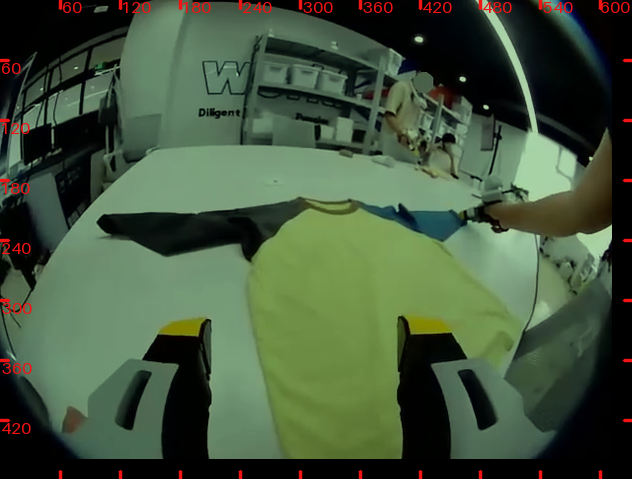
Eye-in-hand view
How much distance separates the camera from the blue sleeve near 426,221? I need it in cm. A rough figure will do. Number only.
45
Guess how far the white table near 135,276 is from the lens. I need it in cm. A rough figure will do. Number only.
19
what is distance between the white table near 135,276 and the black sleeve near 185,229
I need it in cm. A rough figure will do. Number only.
10
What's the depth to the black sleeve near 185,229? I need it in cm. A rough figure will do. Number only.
25
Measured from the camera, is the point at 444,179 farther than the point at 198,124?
No.
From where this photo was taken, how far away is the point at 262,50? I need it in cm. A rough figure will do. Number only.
142
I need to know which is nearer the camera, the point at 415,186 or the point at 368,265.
point at 368,265
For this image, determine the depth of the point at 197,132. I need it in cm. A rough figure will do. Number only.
210
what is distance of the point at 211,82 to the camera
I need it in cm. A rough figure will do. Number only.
185
